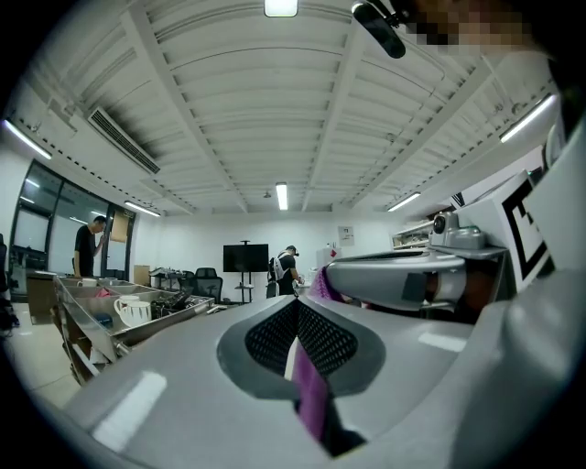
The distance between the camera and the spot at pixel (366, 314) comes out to 0.068 metres.
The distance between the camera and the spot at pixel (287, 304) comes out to 0.090 metres.
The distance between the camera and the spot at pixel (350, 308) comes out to 0.079 metres.
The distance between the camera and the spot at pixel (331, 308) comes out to 0.080 metres.
